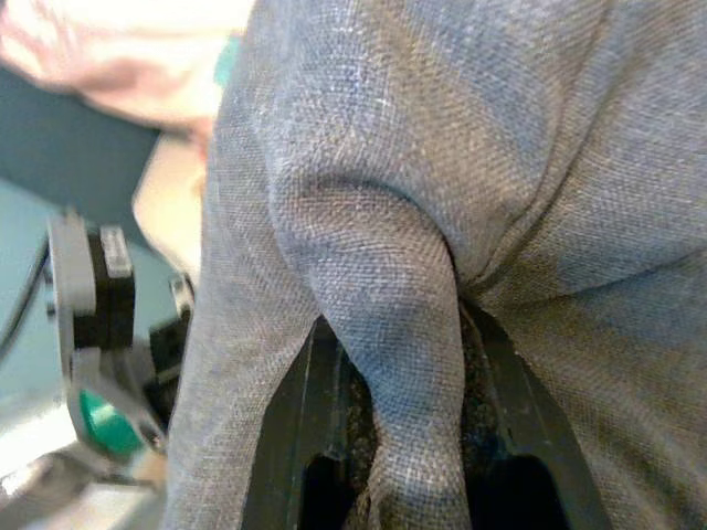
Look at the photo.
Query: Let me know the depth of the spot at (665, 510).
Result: 88 mm.
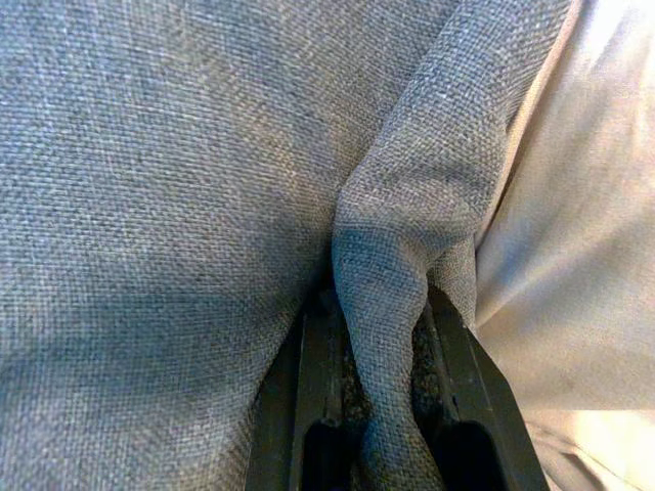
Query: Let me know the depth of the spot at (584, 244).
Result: 98 mm.
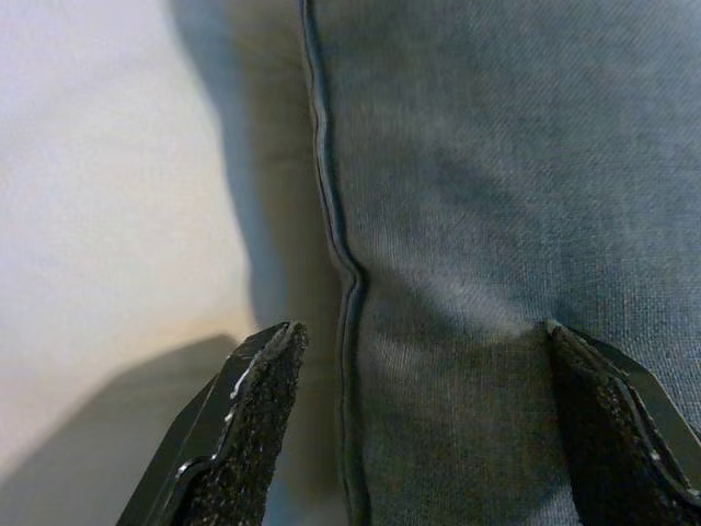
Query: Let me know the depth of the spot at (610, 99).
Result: 116 mm.
